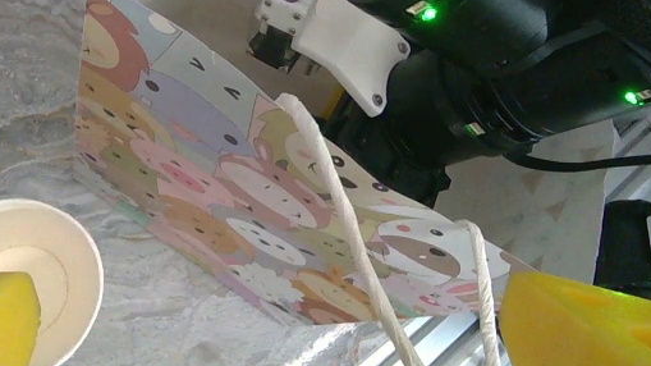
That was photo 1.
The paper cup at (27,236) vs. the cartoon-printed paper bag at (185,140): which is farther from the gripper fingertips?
the paper cup

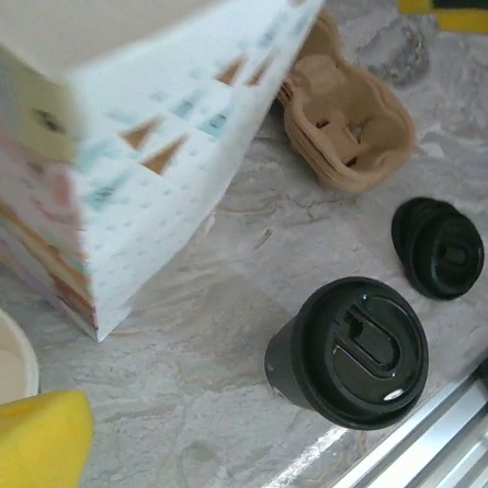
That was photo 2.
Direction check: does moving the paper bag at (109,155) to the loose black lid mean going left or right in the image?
right

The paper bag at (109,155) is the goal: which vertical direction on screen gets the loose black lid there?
up

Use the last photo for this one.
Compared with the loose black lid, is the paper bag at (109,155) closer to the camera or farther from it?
closer

